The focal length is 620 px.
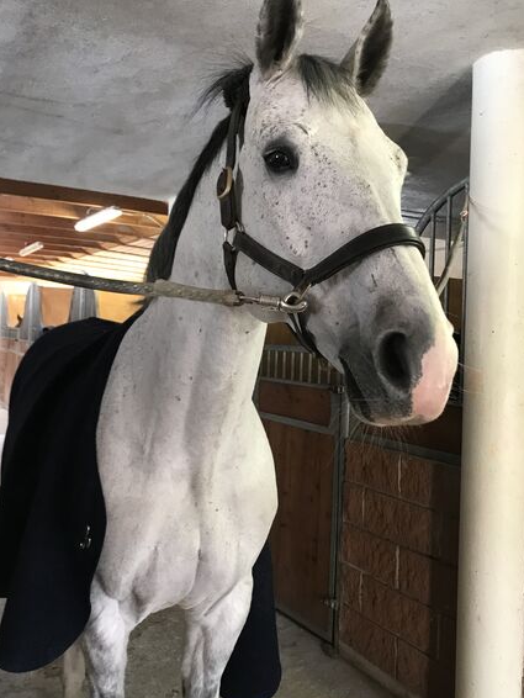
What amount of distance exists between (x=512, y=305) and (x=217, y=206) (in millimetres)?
938

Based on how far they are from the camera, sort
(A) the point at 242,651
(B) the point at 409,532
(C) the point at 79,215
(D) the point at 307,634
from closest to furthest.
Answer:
(A) the point at 242,651
(B) the point at 409,532
(D) the point at 307,634
(C) the point at 79,215

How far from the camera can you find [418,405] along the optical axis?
765 millimetres

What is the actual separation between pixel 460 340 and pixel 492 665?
2.90 feet

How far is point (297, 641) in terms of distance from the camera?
245cm

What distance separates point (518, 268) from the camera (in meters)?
1.61

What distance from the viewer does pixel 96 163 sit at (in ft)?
9.61

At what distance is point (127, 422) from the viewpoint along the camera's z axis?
1208mm

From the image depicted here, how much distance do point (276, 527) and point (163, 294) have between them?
6.59 feet

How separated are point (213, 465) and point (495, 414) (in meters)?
0.84

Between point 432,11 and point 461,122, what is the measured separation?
742 millimetres

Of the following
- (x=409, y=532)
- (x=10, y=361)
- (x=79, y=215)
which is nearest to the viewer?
(x=409, y=532)

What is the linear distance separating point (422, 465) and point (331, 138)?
1.36 meters

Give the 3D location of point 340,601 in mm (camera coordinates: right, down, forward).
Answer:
(299, 955, 2341)

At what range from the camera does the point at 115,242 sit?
6922 millimetres

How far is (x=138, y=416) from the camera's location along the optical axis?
1197mm

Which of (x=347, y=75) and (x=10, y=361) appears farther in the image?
(x=10, y=361)

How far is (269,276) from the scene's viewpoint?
0.93 m

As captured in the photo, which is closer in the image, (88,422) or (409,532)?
(88,422)

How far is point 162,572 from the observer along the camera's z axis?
1.17 metres

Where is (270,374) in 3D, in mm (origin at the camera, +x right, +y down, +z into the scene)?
(41, 118, 2887)

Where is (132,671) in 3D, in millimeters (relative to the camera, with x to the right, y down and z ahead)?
(-453, 1130, 2187)

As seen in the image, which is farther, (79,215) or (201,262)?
(79,215)
